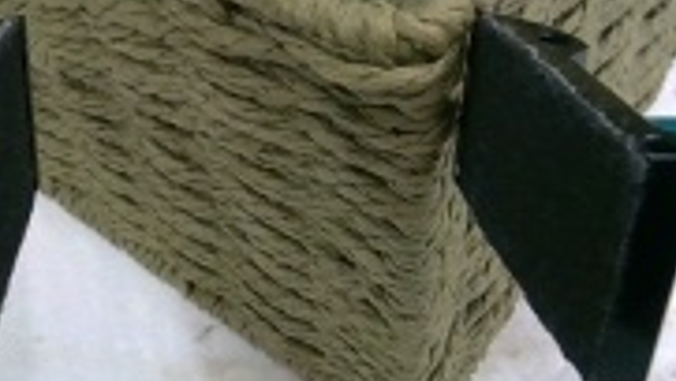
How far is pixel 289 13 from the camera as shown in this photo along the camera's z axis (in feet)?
0.321

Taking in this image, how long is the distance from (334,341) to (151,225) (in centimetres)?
5.2

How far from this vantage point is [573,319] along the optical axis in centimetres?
8.6

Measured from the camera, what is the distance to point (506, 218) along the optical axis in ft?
0.318

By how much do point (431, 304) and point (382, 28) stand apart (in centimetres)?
6.0

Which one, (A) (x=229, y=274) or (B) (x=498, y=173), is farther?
(A) (x=229, y=274)

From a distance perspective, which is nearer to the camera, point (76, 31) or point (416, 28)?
point (416, 28)

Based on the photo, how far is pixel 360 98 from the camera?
10.2 cm

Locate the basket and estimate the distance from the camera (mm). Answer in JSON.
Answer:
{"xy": [401, 72], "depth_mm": 98}

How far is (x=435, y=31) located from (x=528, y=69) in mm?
12

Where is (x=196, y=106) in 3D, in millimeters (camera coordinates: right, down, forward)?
(-25, -15, 139)

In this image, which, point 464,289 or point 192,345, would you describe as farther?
point 192,345

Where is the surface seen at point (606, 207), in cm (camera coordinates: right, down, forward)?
(2.4, 0.1, 8.0)

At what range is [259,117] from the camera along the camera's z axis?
0.124 meters

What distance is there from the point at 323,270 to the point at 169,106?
41 millimetres

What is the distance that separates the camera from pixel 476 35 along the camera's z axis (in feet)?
0.329

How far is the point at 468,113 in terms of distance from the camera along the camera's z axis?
10.4 cm

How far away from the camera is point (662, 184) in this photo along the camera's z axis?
7.6 cm
